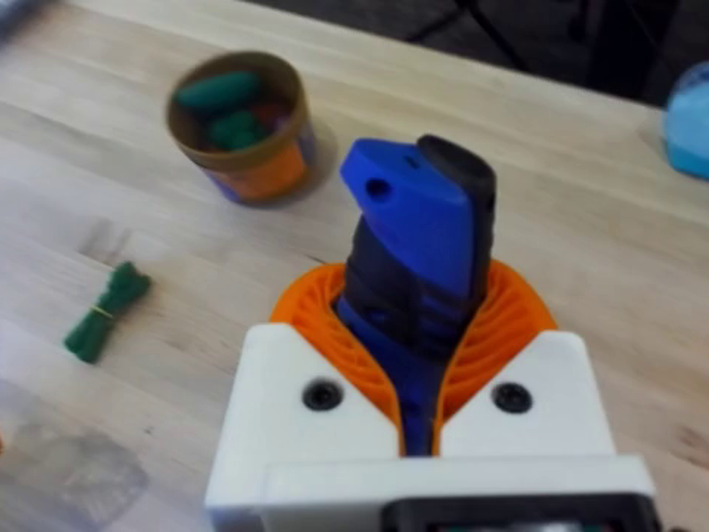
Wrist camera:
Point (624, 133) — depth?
624 mm
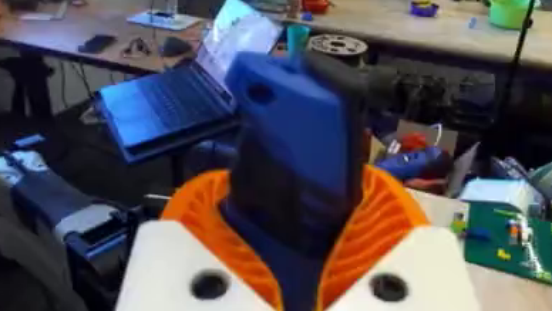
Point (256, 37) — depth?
1157 mm
